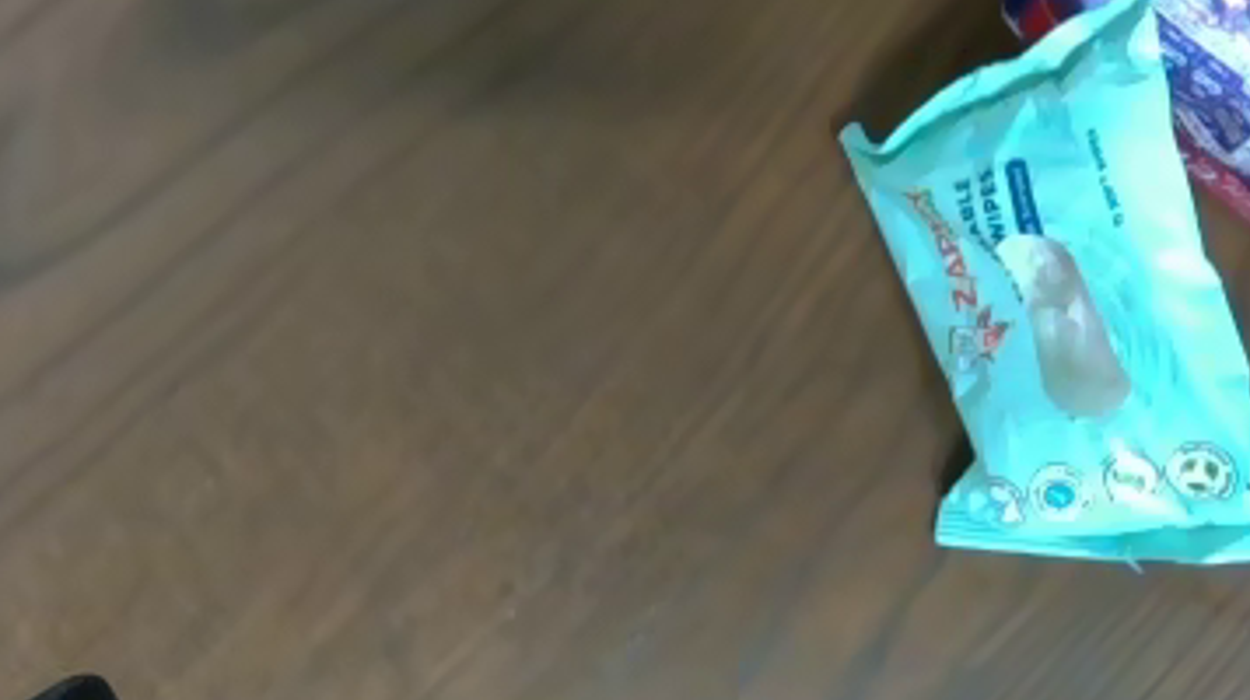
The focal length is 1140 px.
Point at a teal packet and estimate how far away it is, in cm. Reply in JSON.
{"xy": [1083, 309], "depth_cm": 24.4}
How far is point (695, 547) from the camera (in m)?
0.287
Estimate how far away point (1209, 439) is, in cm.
23.4
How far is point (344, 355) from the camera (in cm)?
30.5
